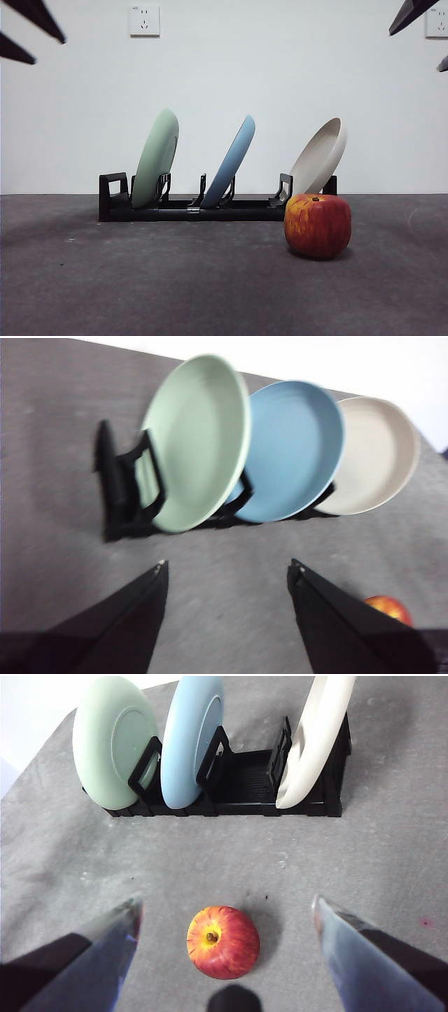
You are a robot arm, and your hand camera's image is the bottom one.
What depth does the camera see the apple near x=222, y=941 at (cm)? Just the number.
29.4
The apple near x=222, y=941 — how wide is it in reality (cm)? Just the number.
7.2
